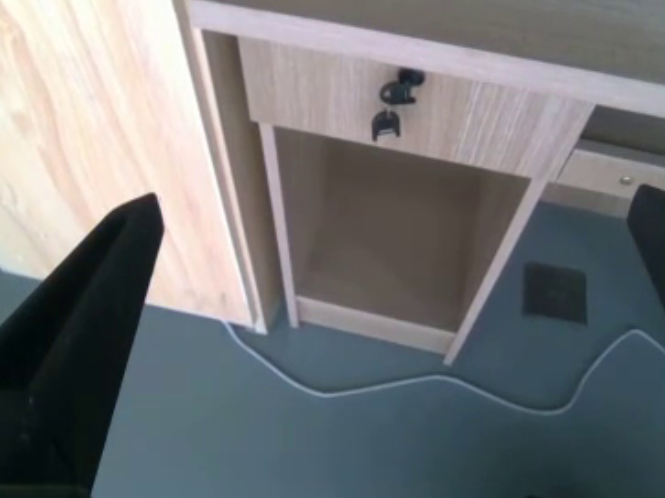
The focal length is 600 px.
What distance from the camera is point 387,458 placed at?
3.195 feet

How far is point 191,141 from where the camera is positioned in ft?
1.937

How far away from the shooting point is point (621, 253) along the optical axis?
1.167 m

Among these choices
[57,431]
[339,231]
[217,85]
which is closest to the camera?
[57,431]

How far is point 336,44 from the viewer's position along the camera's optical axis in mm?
449

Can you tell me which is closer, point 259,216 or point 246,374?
point 259,216

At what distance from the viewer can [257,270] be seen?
0.856m

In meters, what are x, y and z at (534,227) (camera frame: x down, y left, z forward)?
(-0.040, -0.401, 1.189)

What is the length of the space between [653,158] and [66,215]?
2.219 ft

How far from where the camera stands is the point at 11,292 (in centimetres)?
112.3

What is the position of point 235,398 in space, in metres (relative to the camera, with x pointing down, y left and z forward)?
(0.252, 0.161, 1.021)

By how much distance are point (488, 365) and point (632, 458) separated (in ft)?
0.871

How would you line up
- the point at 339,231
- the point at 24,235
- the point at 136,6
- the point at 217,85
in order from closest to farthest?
the point at 136,6, the point at 217,85, the point at 24,235, the point at 339,231

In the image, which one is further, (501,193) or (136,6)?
(501,193)

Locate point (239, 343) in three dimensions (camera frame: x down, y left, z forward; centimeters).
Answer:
(16.8, 16.2, 106.8)

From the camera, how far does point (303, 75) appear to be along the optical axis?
1.653 feet

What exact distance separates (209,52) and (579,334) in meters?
0.854

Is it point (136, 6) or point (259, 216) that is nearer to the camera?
point (136, 6)

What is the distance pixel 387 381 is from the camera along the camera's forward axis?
3.399ft

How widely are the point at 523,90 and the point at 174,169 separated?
1.183 feet

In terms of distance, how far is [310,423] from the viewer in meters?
1.000

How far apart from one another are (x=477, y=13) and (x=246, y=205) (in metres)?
0.366

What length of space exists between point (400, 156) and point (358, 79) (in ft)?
2.011
